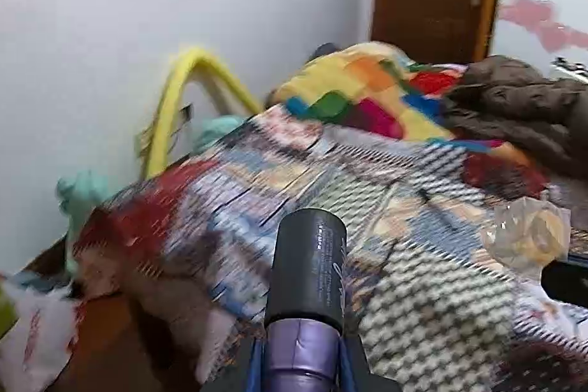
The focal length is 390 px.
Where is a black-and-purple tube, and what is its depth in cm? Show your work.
Position in the image: (306, 280)
Edge pixels: (267, 338), (338, 343)
Apparent span = √((338 - 267)² + (343 - 338)²) = 71 px
Physical span ≈ 2.1 cm
Depth = focal length × physical span / apparent span = 390 × 2.1 / 71 = 11.5 cm
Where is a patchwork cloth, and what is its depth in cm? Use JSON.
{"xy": [504, 363], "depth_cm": 44.8}
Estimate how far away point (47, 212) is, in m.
1.031
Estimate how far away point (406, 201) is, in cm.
66.4
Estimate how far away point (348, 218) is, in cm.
61.4
